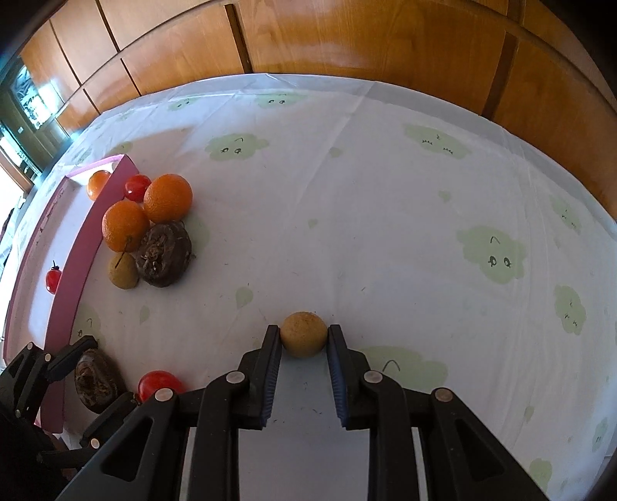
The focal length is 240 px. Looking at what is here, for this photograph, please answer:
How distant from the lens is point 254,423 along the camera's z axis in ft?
0.217

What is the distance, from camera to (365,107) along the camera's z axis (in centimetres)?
20.0

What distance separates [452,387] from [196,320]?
0.508ft

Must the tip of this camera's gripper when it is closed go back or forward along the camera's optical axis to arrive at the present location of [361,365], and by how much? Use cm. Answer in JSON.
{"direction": "back", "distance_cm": 3.8}

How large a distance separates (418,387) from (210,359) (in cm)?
11.6

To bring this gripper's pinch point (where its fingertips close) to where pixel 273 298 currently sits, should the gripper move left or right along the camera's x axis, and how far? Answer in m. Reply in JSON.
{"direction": "left", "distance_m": 0.018}

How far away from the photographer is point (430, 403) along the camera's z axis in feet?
0.222

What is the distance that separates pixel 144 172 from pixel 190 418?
24.7 cm

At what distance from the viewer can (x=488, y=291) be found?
0.388 ft

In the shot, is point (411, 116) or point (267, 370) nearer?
point (267, 370)

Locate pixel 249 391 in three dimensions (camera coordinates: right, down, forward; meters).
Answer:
(-0.019, 0.044, 0.076)

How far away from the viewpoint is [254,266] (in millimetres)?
142

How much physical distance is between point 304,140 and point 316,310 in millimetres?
146

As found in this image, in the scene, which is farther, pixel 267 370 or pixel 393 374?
pixel 393 374

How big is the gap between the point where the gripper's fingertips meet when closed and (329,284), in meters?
0.031

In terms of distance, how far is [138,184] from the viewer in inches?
6.53

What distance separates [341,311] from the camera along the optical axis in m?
0.126

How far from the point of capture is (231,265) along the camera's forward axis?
144 mm

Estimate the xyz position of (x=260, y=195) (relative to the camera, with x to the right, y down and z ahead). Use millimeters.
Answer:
(-32, -54, 164)

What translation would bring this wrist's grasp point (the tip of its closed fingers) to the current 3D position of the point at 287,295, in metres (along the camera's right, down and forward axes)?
(-0.010, -0.022, 0.003)

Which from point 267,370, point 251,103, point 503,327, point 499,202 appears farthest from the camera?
point 251,103

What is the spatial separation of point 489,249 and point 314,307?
0.129m

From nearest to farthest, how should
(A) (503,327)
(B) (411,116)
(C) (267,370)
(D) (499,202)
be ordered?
(C) (267,370), (A) (503,327), (D) (499,202), (B) (411,116)

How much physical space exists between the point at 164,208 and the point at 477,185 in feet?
0.803

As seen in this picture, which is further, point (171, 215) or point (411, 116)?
point (411, 116)

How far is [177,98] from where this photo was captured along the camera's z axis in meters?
0.279

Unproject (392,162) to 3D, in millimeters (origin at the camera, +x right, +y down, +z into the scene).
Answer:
(71, -85, 165)
